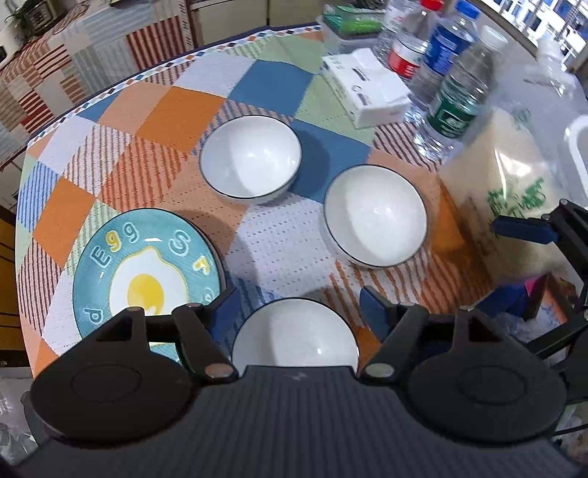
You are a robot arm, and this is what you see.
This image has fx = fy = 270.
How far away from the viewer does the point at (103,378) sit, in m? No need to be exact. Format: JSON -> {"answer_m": 0.05}
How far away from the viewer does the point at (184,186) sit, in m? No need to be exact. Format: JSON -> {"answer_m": 0.35}
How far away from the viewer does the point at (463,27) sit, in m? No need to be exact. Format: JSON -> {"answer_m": 0.23}
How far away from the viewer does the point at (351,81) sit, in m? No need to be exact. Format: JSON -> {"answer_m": 0.37}
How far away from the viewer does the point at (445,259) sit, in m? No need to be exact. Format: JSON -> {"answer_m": 0.33}
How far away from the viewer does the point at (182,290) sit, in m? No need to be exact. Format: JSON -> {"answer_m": 0.28}
